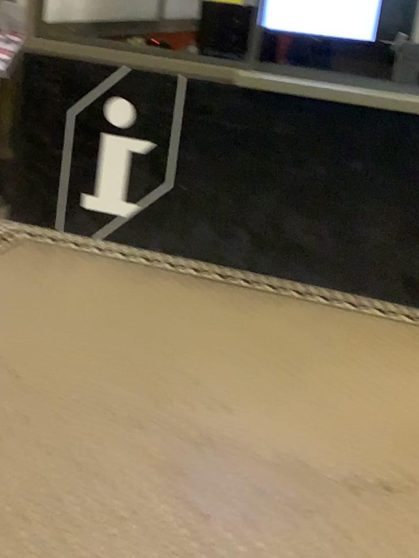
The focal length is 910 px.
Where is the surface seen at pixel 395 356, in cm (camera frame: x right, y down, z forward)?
(76, 31, 383)

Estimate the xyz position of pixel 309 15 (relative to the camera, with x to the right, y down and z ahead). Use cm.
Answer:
(49, -128, 437)

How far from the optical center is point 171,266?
4544 millimetres

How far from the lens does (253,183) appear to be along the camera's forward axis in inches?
175

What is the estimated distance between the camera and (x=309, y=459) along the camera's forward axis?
2899 mm

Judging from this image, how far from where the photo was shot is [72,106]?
4.60 m

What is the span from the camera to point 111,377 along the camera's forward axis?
3.25 meters

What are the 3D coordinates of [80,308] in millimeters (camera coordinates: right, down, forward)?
(-536, 123, 3841)

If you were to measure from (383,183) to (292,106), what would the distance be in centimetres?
56

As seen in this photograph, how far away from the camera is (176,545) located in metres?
2.39

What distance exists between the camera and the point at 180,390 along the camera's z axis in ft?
10.6

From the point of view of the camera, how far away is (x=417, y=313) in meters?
4.34

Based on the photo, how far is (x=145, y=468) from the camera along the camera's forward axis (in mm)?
2709
